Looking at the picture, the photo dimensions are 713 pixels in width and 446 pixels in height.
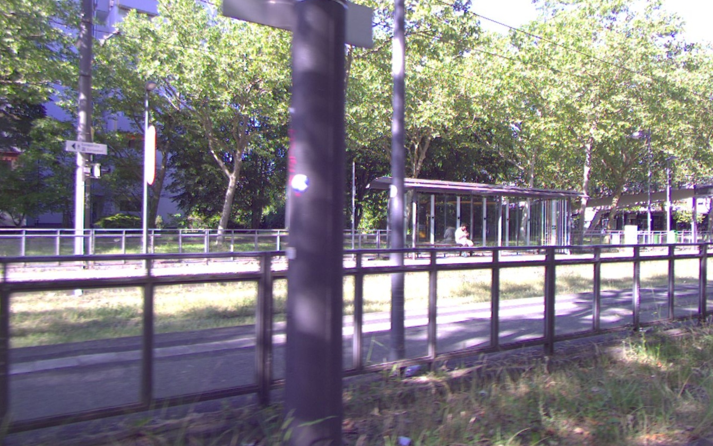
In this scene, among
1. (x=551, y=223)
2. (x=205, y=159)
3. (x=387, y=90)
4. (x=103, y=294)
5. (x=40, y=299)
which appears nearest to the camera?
(x=387, y=90)

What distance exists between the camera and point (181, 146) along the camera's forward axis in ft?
119

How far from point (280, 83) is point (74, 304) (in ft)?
22.3

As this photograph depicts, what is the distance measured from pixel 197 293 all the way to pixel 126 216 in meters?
38.4

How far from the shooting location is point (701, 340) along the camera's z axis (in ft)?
17.7

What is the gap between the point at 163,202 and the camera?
4956 centimetres

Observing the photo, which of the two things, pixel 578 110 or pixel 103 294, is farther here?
pixel 578 110

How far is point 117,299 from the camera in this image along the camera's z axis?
910cm

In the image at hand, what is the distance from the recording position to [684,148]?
3924 centimetres

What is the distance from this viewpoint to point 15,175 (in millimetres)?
31708

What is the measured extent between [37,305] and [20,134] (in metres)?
30.0

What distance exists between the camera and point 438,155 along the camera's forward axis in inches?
1964

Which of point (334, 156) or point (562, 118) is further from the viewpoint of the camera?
point (562, 118)

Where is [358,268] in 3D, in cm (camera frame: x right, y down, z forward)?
(1, 32, 373)

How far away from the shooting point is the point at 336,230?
9.00 ft

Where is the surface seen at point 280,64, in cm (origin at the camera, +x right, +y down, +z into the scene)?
(-40, -80, 273)

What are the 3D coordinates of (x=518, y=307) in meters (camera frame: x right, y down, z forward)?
(2.12, 1.06, 6.96)

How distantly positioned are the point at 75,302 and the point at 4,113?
34.9 metres

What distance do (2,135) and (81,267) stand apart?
88.4ft

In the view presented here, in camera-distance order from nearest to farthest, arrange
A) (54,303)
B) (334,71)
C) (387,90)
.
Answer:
(334,71)
(387,90)
(54,303)

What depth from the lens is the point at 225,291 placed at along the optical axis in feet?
32.8

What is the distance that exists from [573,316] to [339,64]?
16.0ft

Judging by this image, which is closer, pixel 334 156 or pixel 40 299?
pixel 334 156
